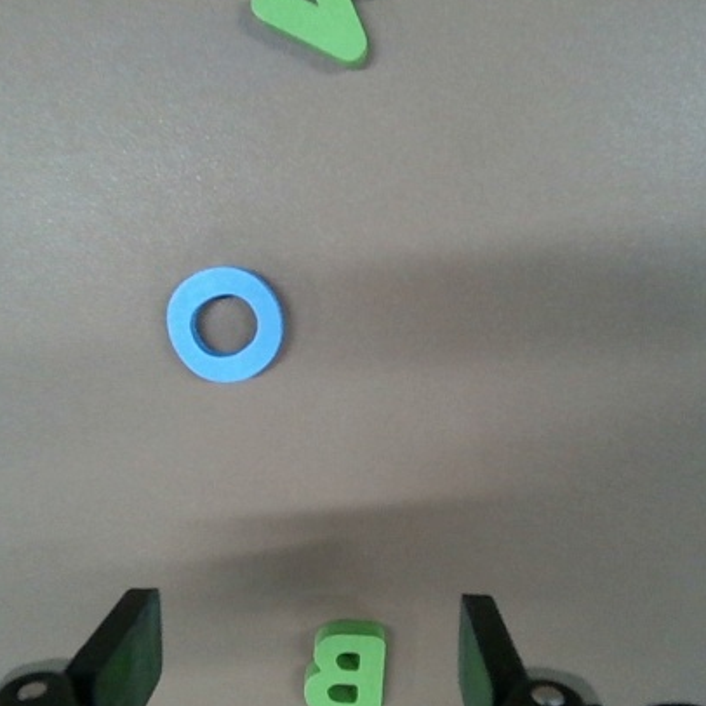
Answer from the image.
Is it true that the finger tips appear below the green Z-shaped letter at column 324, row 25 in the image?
Yes.
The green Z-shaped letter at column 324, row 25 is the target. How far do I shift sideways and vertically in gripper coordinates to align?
Right: 0.1 inches and up: 6.1 inches.
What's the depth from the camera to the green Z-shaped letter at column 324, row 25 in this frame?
6.8 inches.
